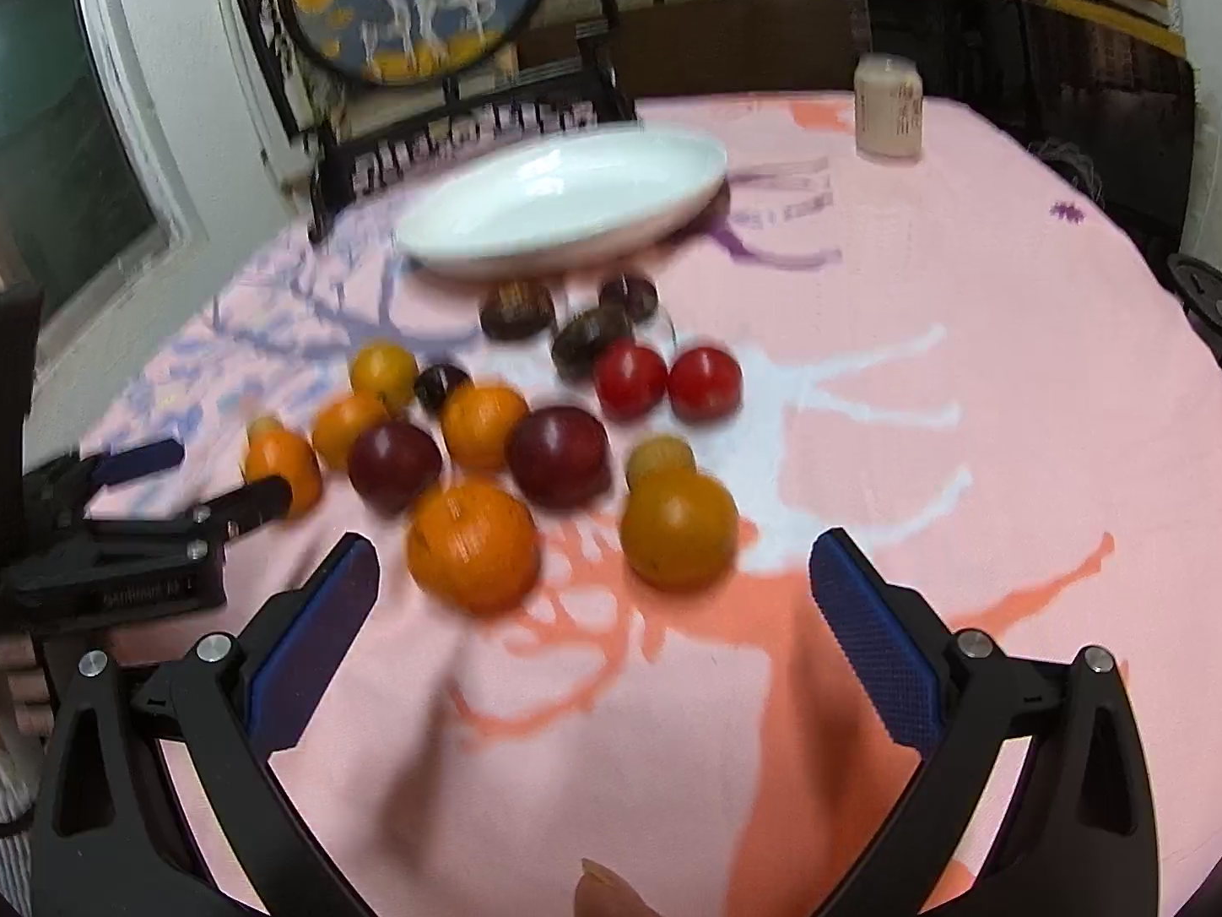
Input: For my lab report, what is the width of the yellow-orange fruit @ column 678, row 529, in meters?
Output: 0.037 meters
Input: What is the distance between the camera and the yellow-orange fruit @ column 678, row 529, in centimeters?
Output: 14.6 centimeters
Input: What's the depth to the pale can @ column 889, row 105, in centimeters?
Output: 34.4 centimeters
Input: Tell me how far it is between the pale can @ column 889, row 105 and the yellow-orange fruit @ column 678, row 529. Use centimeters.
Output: 41.2 centimeters
